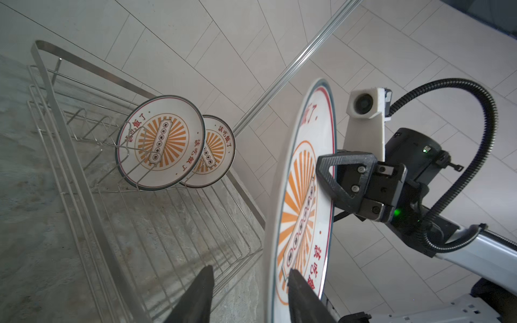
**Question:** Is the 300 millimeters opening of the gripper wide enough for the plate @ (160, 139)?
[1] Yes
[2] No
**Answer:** 1

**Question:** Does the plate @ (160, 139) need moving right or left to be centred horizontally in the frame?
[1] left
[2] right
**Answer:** 2

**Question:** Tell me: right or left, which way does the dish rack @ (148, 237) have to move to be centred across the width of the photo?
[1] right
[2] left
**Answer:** 1

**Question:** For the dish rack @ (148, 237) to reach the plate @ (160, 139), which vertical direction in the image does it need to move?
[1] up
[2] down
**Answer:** 1

